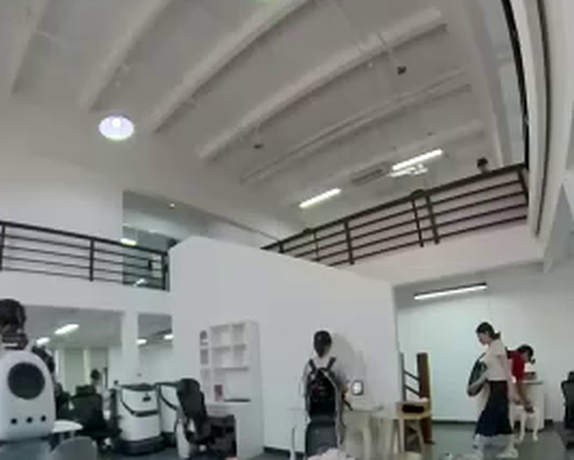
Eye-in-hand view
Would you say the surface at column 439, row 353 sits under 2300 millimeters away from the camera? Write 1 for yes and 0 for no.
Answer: 0
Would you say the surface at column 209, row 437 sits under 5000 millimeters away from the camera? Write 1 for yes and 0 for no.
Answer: 1
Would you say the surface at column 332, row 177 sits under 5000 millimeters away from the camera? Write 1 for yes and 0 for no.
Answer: 0
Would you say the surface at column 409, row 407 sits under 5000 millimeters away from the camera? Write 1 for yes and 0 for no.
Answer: 1
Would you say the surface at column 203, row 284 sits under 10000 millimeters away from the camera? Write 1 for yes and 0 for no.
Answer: 1
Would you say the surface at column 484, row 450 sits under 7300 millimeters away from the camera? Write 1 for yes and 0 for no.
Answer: 1
